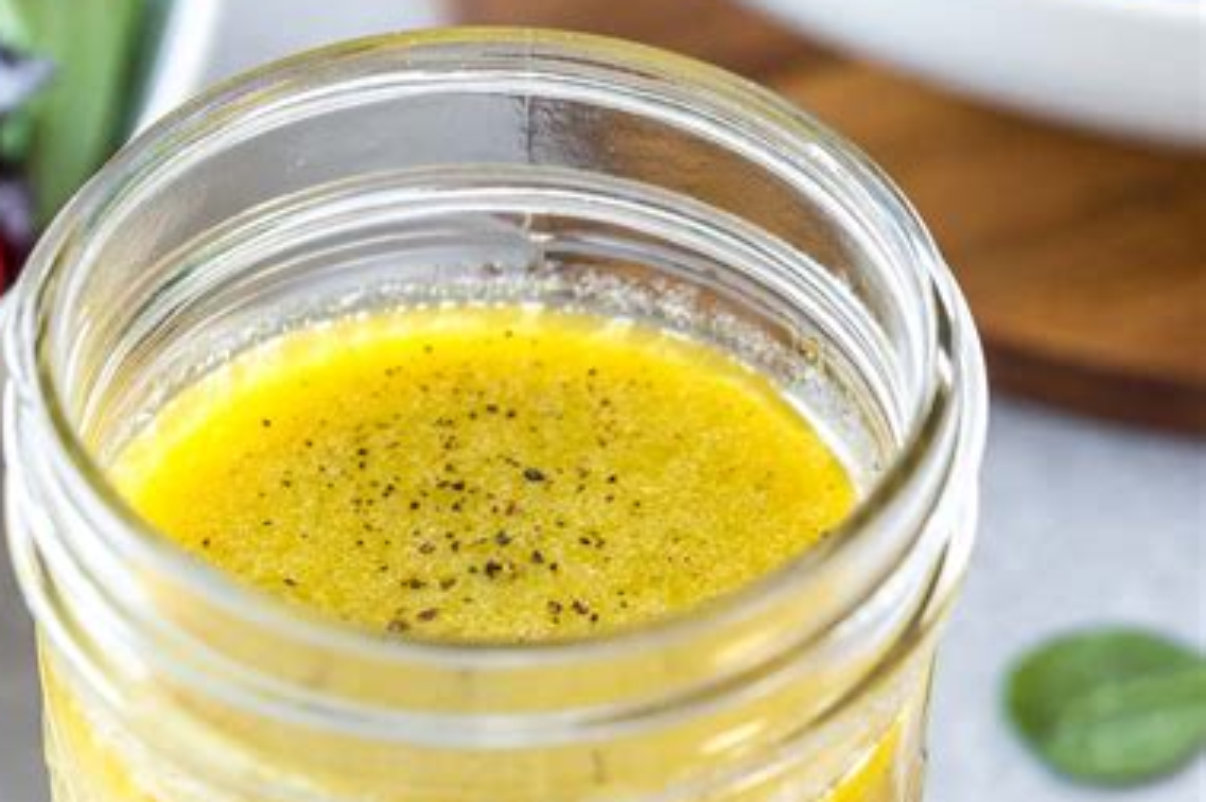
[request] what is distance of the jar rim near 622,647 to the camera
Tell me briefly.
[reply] It's 391 mm away.
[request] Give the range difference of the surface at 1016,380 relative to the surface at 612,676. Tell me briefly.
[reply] 180 mm more distance.
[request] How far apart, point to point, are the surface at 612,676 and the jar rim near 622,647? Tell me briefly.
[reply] Estimated: 3 mm.
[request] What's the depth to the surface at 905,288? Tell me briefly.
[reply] Its depth is about 422 mm.
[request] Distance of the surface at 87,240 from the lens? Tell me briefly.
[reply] Depth: 423 mm.
